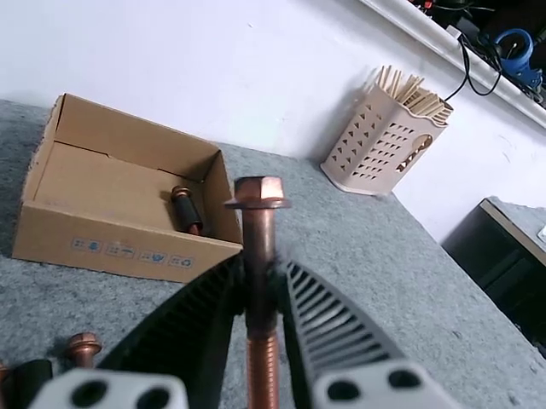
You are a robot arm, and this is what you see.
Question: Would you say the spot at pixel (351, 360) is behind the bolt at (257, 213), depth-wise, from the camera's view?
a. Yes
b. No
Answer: b

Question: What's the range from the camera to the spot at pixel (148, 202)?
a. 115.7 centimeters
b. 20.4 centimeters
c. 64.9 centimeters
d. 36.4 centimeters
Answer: d

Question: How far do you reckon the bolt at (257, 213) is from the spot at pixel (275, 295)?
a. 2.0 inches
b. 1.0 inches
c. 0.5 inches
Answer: b

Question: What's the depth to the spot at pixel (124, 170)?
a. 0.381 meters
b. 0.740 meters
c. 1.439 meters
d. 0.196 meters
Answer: a

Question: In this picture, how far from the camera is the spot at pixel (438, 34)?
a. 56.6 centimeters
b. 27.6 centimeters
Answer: a

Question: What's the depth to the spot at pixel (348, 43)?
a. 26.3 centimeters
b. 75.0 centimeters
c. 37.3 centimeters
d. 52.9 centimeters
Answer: d

